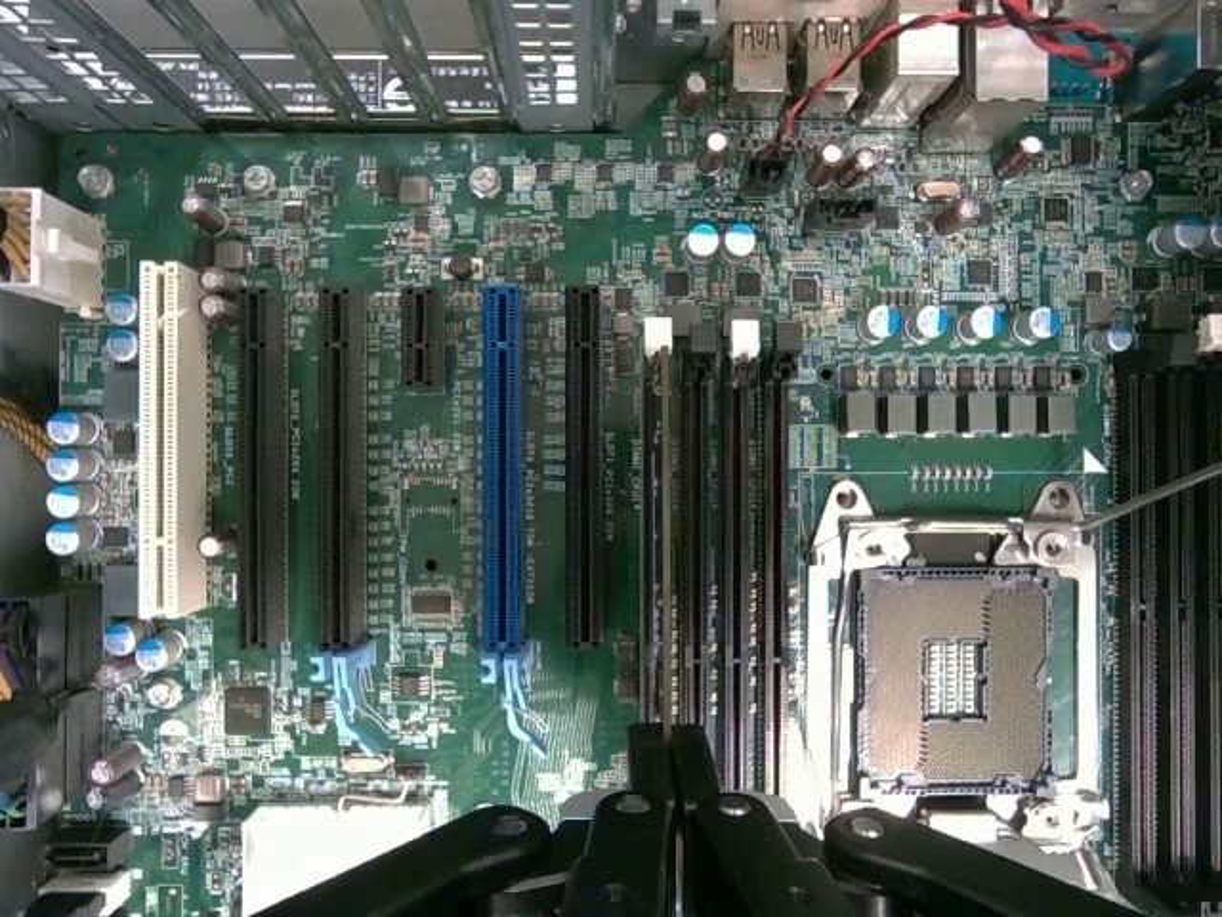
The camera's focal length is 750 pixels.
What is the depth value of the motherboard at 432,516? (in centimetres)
roughly 19.5 cm
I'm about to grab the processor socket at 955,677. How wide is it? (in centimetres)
roughly 4.8 cm
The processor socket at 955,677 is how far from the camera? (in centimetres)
roughly 19.5 cm
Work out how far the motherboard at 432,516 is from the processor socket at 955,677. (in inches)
roughly 5.6 in
